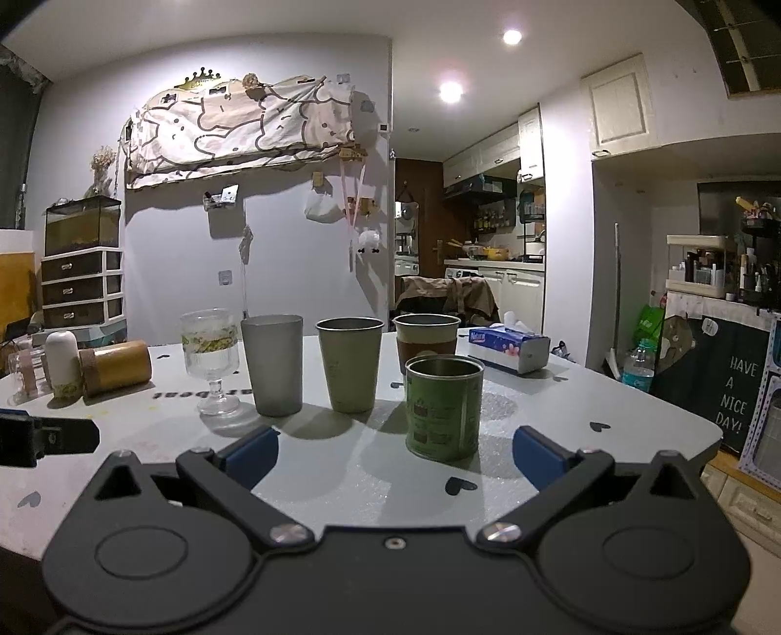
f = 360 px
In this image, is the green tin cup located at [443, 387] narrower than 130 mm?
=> Yep
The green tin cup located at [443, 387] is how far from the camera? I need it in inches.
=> ~11.9 in
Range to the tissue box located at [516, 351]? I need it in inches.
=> ~21.2 in
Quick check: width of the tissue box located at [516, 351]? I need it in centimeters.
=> ~6.3 cm
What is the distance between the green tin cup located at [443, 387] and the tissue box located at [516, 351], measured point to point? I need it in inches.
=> ~10.9 in
